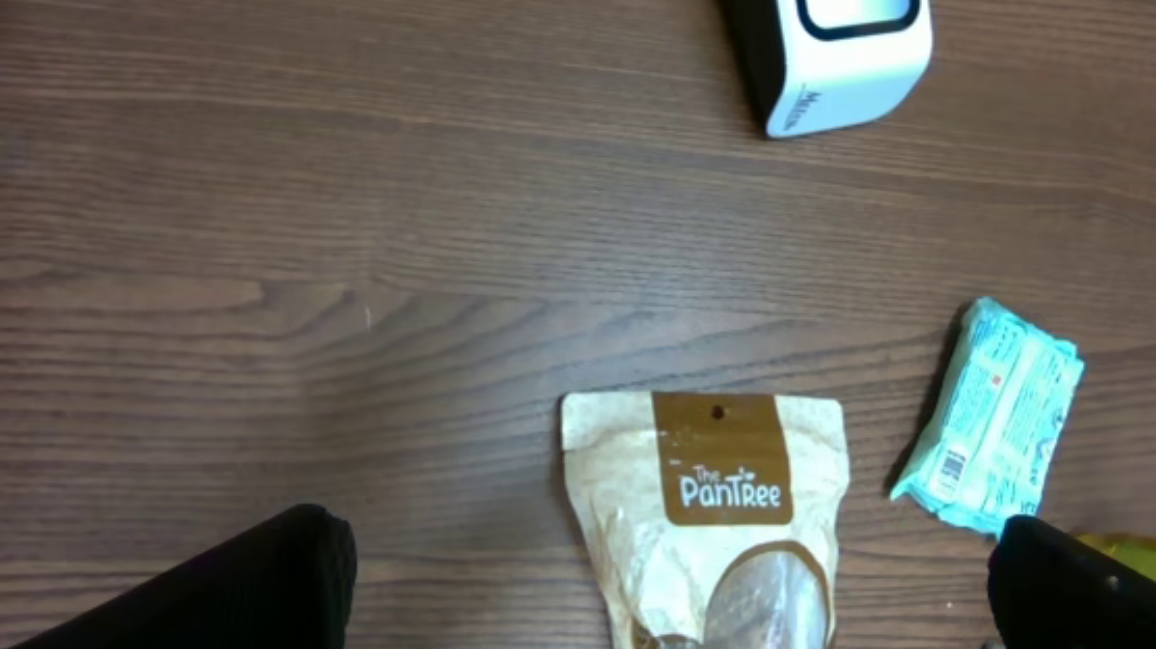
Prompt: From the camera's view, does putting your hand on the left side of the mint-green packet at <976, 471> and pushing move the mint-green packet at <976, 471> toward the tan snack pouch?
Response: no

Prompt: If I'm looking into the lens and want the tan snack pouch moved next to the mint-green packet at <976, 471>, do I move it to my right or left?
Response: left

